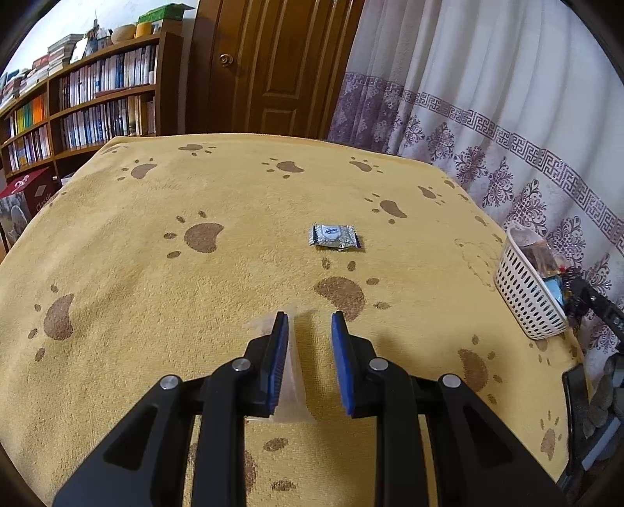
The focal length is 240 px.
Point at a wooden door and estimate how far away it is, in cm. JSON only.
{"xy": [273, 66], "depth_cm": 92.4}
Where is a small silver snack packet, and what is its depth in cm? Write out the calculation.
Pixel: (335, 236)
Opposite edges: (334, 249), (335, 225)
Apparent size = sqrt((335 - 334)^2 + (249 - 225)^2) = 24 px
Physical size: about 2.4 cm
Depth = focal length * physical size / apparent size = 240 * 2.4 / 24 = 24.0 cm
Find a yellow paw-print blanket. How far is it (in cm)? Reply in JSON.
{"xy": [156, 273], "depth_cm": 17.2}
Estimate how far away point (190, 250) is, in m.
0.199
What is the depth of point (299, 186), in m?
0.316
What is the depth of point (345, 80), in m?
0.843
